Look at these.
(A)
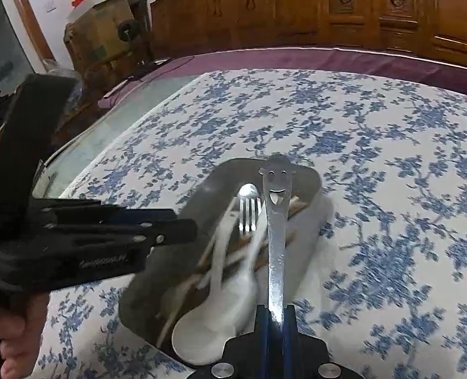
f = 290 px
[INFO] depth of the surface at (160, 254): 26 cm
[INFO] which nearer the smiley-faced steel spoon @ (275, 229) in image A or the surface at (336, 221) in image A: the smiley-faced steel spoon @ (275, 229) in image A
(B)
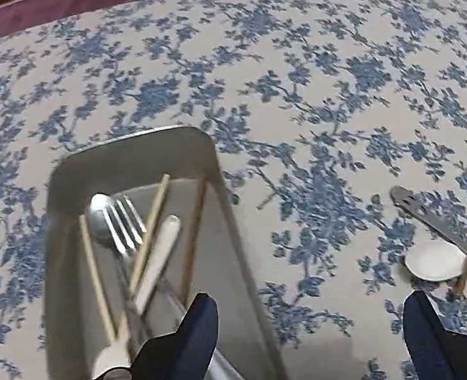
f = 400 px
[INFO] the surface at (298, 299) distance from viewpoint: 25 cm
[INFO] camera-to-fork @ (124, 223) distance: 29 cm
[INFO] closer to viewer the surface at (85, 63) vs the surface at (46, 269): the surface at (46, 269)
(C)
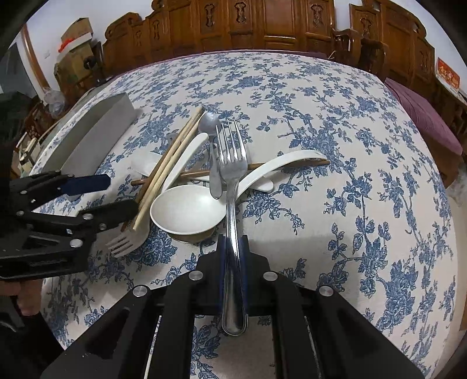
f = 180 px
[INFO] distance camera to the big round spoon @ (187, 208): 15 cm
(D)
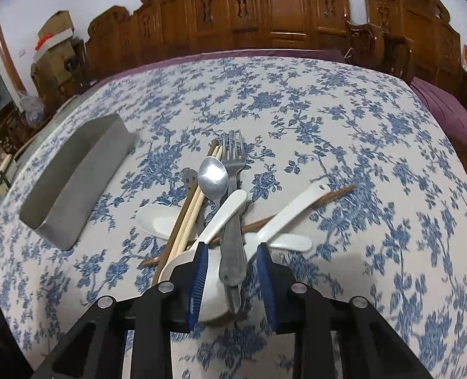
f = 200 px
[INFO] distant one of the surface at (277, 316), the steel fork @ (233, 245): the steel fork @ (233, 245)
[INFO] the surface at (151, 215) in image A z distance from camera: 21 cm
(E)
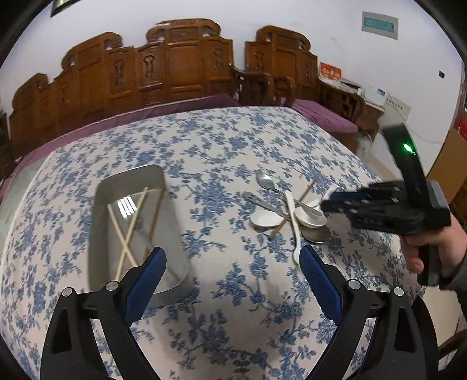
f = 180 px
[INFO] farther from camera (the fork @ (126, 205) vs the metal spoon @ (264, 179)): the metal spoon
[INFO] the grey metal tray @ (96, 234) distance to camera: 19 cm
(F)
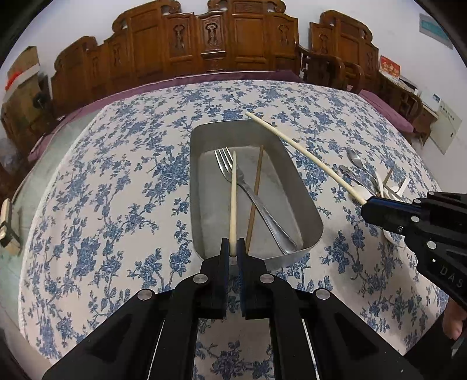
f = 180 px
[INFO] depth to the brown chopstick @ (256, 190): 24 cm
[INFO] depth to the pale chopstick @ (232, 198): 17 cm
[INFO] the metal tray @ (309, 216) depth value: 18 cm
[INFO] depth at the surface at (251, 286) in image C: 8 cm
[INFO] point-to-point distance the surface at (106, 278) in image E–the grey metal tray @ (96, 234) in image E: 6 cm
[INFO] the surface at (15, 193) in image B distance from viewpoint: 33 cm
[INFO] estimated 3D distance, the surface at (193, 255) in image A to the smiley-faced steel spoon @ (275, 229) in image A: 16 cm
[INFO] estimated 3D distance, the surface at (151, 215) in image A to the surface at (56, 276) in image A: 11 cm
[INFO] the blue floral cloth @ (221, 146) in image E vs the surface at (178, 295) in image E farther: the blue floral cloth @ (221, 146) in image E
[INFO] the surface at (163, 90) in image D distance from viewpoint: 42 cm
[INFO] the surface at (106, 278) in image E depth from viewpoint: 18 cm
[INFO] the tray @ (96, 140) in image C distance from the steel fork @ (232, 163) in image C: 22 cm
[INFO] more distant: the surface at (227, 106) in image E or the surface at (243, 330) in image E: the surface at (227, 106) in image E
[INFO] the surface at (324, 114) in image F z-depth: 39 cm
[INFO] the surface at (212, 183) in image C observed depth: 16 cm
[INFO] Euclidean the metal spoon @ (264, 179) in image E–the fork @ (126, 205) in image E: 26 cm
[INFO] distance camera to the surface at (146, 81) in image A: 145 cm
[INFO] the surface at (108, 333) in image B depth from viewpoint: 24 cm
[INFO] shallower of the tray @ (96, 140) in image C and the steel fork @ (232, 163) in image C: the steel fork
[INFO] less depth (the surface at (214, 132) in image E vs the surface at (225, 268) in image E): the surface at (225, 268) in image E
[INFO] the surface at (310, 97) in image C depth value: 24 cm
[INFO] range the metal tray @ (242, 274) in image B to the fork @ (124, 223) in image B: 10 cm
